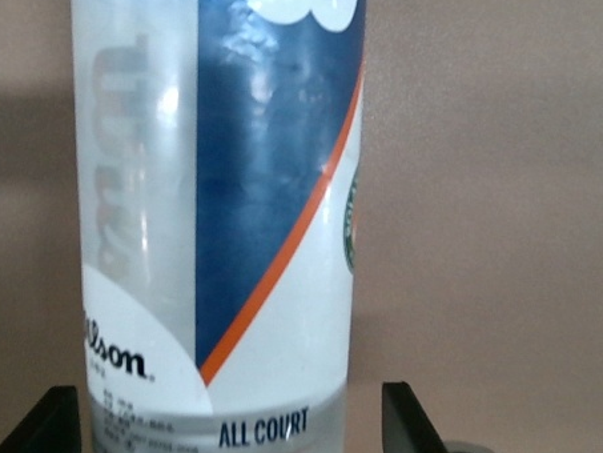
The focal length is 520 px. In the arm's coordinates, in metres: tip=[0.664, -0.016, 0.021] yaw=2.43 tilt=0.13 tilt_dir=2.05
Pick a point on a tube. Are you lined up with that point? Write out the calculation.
Tube: pixel (232, 417)
Going straight down, the gripper lands at: (231, 393)
Gap right in the picture: about -0.003 m
Gap up in the picture: about 0.020 m, ignoring height (the point only appears below the landing spot because of the viewpoint)
Picture right, in the arm's axes = (cos(yaw), sin(yaw)) = (cos(2.43), sin(2.43)) = (-0.757, 0.653)
Picture up, in the arm's axes = (-sin(yaw), cos(yaw)) = (-0.653, -0.757)
Move = gap right * picture right + gap up * picture up = -0.003 * (-0.757, 0.653) + 0.020 * (-0.653, -0.757) = (-0.011, -0.017) m
Goal = tip + move = (0.664, -0.016) + (-0.011, -0.017) = (0.653, -0.033) m
Distance to move = sqrt((-0.011)^2 + (-0.017)^2) = 0.02025 m
Lined up (within 0.02 m)? 0.02025 >= 0.02, so no
